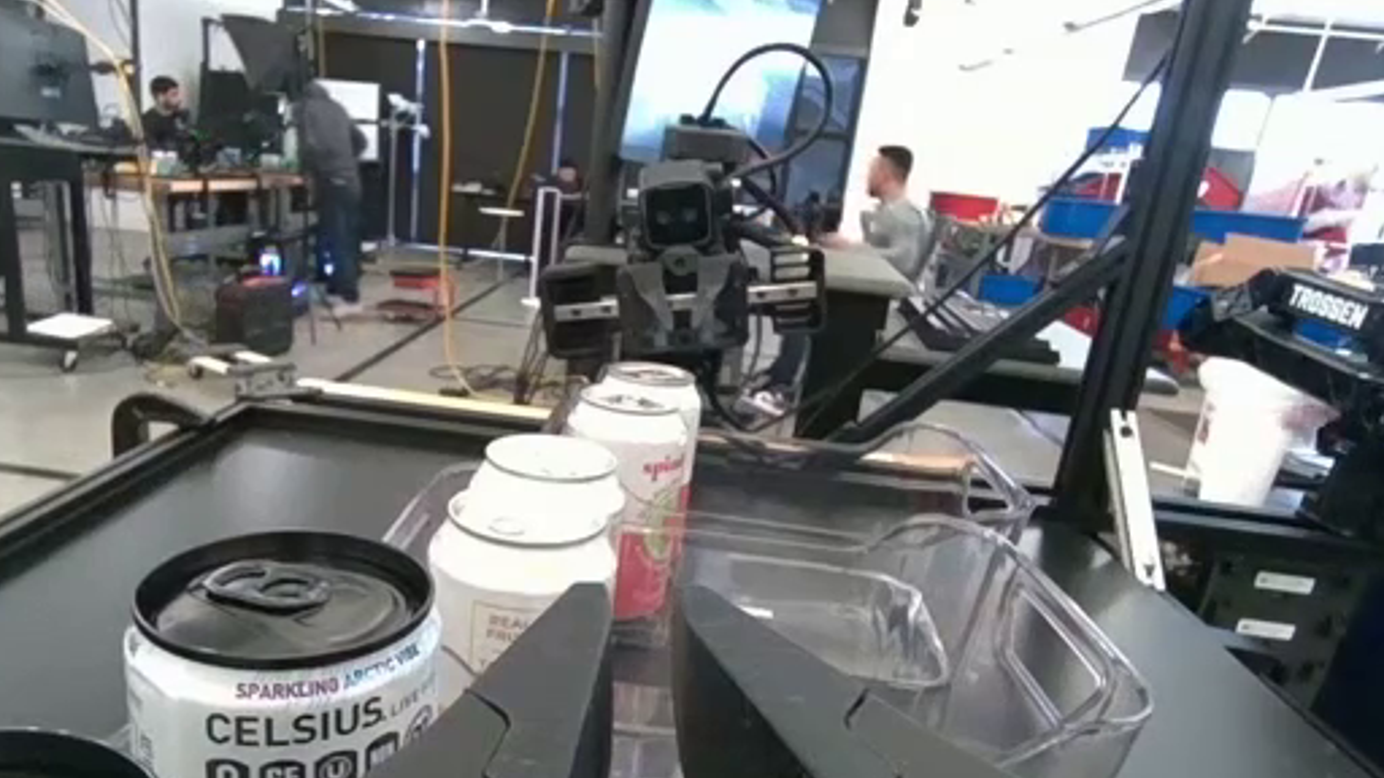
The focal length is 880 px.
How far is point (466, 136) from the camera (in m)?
4.215
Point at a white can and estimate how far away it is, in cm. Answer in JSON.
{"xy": [282, 638], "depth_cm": 15.3}
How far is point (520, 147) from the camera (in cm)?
418.8
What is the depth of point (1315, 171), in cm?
370.4
